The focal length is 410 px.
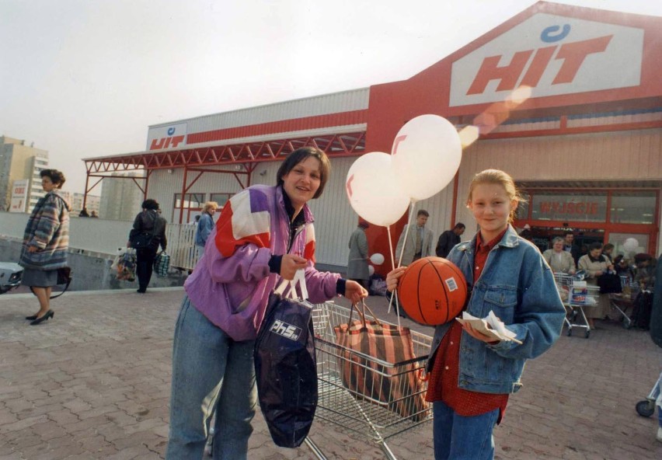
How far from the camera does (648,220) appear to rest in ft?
31.7

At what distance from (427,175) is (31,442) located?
3319 mm

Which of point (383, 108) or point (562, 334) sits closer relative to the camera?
point (562, 334)

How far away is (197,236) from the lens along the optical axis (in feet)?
29.9

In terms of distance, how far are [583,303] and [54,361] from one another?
8.41 meters

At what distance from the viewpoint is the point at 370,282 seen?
10430mm

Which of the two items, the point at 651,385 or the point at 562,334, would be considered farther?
the point at 562,334

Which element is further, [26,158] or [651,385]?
[26,158]

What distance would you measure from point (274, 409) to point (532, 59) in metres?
9.32

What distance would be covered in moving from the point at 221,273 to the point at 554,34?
30.8 ft

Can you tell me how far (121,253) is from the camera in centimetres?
956

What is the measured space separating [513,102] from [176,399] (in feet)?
29.8

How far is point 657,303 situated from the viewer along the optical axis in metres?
2.98

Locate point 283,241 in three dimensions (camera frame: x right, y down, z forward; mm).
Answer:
(-231, 55, 2020)

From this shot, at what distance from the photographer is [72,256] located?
15258mm

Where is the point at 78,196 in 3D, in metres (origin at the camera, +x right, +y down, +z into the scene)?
(-43.77, -5.72, 71.00)

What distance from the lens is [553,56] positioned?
331 inches

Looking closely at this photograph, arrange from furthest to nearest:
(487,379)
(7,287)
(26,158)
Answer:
1. (26,158)
2. (7,287)
3. (487,379)

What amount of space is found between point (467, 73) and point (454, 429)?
9193mm

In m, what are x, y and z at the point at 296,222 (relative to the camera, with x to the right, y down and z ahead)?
(-0.18, -0.04, 2.10)

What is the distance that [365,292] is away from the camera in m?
2.18

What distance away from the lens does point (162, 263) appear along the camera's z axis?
1002cm

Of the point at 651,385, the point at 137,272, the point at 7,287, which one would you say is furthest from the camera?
the point at 137,272
